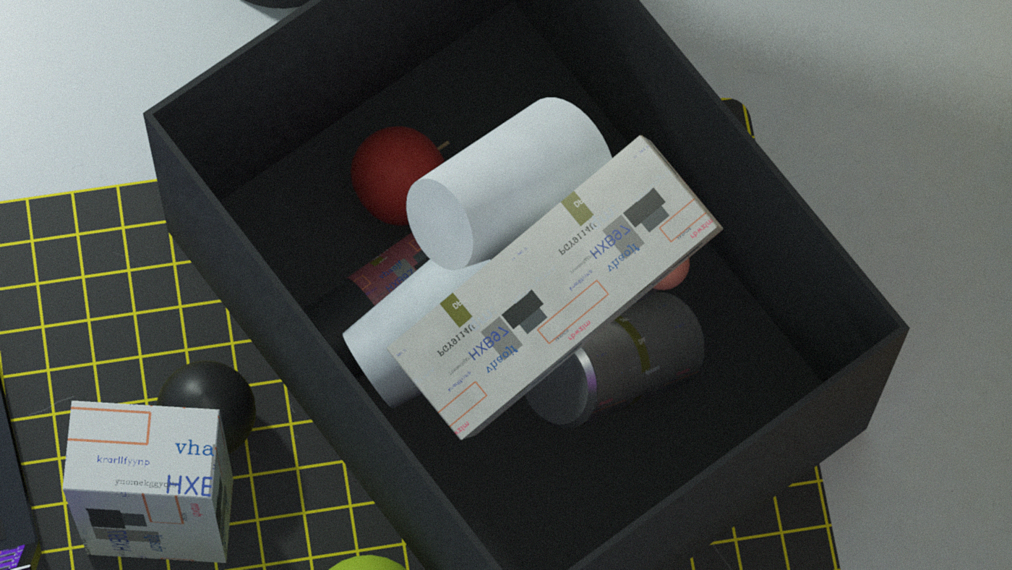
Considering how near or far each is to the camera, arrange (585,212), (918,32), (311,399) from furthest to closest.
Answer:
(918,32), (311,399), (585,212)

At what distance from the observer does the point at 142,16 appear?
240.4 centimetres

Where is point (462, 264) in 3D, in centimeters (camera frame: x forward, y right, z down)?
(210.5, -2.7, -1.3)

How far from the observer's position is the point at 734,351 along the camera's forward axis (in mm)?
2329

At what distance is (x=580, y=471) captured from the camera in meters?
2.299

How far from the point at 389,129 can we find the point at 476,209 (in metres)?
0.246

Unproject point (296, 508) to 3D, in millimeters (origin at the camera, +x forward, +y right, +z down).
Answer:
(2289, -141, 151)

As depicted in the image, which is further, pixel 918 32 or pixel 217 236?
pixel 918 32

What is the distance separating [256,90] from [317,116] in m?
0.122

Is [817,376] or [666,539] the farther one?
[817,376]

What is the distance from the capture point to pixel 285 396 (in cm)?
231.5

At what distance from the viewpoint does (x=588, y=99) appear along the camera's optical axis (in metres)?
2.387

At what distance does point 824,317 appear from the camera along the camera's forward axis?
2.230 meters

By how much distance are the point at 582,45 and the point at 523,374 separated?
0.335m

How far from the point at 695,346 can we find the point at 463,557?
0.253m

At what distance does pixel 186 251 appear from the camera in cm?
233.2

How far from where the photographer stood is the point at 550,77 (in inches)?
94.17
